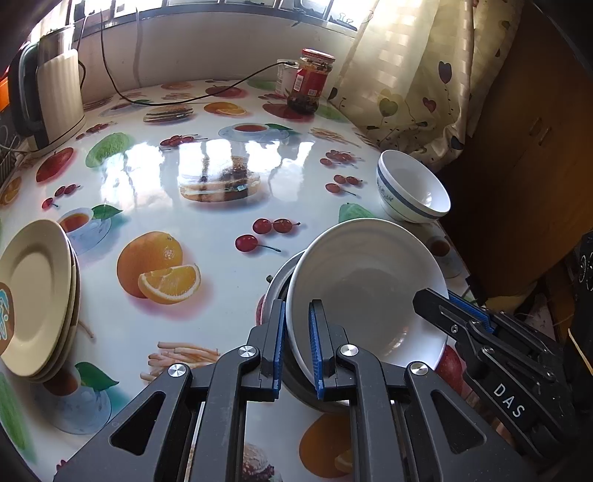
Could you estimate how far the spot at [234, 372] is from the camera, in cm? 6.6 cm
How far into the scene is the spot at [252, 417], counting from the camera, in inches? 4.9 in
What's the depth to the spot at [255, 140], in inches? 11.9 in
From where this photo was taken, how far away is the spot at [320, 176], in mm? 287 mm
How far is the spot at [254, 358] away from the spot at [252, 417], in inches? 3.8 in
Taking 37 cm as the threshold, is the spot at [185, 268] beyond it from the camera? no
